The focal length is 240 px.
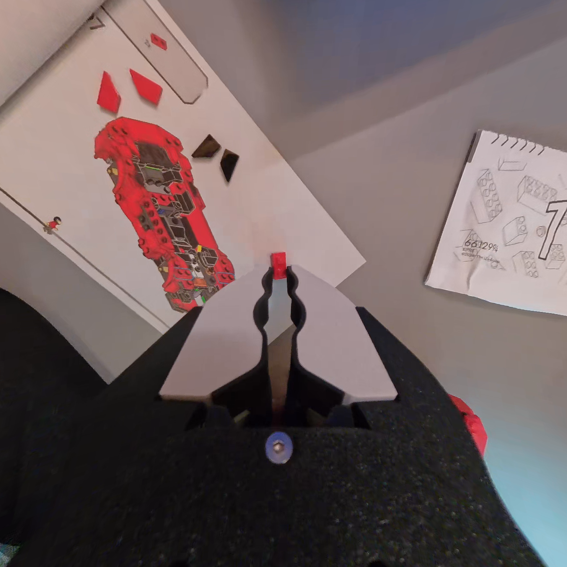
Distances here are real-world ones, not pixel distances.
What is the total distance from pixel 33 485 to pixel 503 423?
0.34 metres

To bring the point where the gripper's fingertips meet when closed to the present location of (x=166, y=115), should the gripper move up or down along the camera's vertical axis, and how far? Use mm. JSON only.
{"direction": "up", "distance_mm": 76}

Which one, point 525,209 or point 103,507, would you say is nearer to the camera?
point 103,507

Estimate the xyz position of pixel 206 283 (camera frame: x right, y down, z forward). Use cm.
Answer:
(-4.7, 0.0, 14.6)

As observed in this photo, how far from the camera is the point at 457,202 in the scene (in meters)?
0.15

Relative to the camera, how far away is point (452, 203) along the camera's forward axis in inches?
5.74

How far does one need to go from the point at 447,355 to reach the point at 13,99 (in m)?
0.29

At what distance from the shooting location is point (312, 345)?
78 millimetres

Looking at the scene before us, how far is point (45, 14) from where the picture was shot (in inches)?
3.87

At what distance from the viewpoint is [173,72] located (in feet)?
0.38

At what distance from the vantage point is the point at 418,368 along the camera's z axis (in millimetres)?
71

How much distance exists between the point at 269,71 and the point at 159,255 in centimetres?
11.4

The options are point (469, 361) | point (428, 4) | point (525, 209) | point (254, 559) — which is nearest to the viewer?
point (254, 559)

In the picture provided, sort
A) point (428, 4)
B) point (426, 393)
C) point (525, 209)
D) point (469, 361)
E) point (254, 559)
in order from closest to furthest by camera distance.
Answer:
point (254, 559) → point (426, 393) → point (428, 4) → point (525, 209) → point (469, 361)

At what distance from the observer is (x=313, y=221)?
0.468ft

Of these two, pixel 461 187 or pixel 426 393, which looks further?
pixel 461 187

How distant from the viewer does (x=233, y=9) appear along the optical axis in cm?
11.3

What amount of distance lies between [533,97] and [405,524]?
21.3 cm

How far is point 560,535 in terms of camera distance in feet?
0.81

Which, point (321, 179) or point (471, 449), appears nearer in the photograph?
point (471, 449)

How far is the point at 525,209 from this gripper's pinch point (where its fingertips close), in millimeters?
156

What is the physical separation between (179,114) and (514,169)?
7.61 inches

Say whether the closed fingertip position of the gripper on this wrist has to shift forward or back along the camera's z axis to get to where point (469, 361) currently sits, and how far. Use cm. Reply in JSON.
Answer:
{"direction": "forward", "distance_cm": 3.6}

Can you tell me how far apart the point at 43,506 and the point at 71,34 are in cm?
26.8

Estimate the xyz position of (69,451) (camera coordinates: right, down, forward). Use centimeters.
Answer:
(-13.2, 10.3, 14.6)

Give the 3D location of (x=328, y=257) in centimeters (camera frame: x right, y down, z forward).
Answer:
(2.8, -1.7, 14.9)

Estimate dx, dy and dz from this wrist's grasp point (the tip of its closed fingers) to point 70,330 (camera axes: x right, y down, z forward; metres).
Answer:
(-0.128, 0.038, 0.002)
